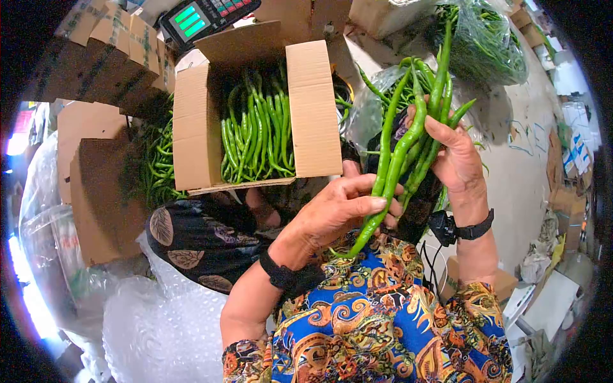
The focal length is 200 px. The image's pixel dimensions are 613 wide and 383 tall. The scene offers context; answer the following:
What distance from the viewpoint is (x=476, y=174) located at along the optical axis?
6.79 inches

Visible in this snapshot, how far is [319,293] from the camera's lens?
284mm

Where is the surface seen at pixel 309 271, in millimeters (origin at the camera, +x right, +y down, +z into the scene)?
(3, 132, 320)

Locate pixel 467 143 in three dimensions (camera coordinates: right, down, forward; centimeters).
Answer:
(18.2, -5.8, 16.1)

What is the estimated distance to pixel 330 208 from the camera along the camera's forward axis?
0.231 m

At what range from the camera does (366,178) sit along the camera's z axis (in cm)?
24.1

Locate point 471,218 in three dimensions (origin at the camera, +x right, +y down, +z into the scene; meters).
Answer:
(0.234, 0.033, 0.204)

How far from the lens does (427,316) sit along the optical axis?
17.2 centimetres

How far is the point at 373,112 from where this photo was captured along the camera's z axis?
1.660ft

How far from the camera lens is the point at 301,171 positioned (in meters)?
0.365

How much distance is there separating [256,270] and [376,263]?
0.649ft

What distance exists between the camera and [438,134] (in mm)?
176

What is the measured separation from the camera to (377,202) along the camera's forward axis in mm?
222
